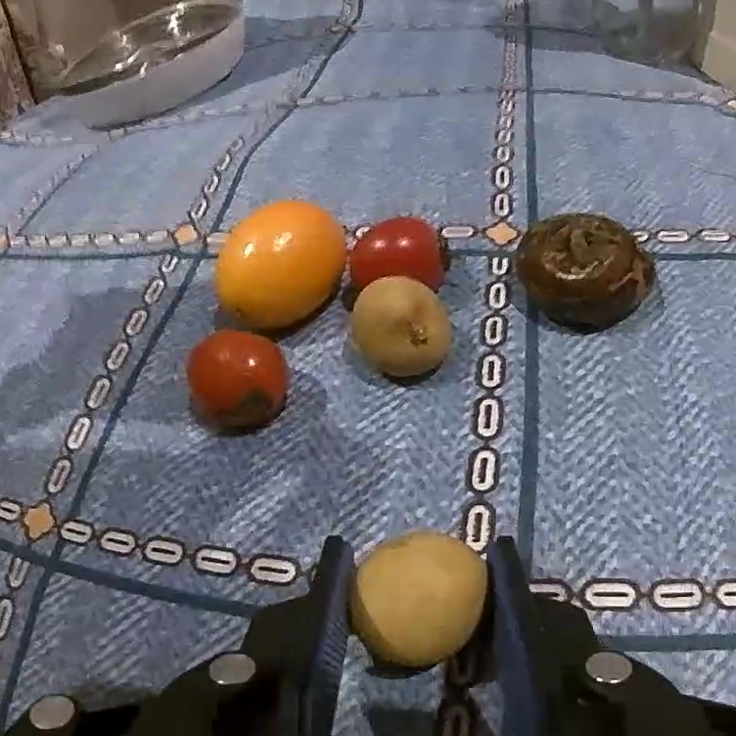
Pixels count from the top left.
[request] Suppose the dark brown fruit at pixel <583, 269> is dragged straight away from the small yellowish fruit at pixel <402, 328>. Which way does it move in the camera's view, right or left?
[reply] right
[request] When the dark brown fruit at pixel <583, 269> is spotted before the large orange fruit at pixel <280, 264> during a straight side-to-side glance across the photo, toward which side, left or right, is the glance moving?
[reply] left
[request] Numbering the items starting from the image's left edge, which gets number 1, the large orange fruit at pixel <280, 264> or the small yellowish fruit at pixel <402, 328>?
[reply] the large orange fruit
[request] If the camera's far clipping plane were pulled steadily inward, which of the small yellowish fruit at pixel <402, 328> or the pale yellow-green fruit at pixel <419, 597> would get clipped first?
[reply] the small yellowish fruit
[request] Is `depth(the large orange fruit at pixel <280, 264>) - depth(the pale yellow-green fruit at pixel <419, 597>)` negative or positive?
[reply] positive
